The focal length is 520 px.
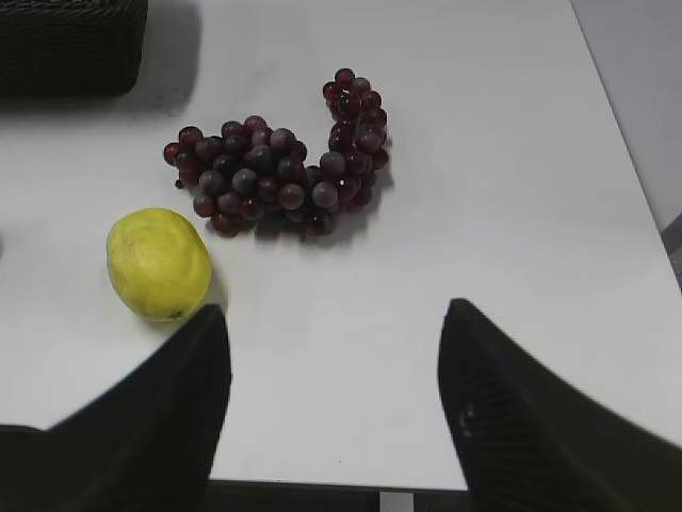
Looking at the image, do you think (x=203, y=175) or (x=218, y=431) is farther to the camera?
(x=203, y=175)

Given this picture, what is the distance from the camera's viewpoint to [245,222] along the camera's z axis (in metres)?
0.404

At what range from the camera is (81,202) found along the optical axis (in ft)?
1.356

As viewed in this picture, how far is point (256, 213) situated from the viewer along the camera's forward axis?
374 millimetres

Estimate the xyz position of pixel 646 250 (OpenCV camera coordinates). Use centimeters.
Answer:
(22.6, 1.0, 39.3)

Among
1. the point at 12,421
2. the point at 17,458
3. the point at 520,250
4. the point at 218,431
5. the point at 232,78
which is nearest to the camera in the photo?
the point at 17,458

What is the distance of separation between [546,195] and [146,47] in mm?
407

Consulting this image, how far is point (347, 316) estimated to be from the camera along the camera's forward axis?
1.179 ft

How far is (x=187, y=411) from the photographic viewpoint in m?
0.090

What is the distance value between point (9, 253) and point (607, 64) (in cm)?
54.9

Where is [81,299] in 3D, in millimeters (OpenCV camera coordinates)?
(-181, 43, 364)

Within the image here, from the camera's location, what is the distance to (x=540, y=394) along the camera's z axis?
81 millimetres

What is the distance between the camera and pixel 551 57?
0.525 m

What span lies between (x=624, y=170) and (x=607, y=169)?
1.4 cm

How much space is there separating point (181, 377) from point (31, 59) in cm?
43.4

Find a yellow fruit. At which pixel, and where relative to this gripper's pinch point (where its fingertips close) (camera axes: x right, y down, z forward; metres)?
[158, 264], offset (-0.111, -0.009, 0.196)

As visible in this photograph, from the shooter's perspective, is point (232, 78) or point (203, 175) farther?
point (232, 78)

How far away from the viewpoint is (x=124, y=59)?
43.4 centimetres
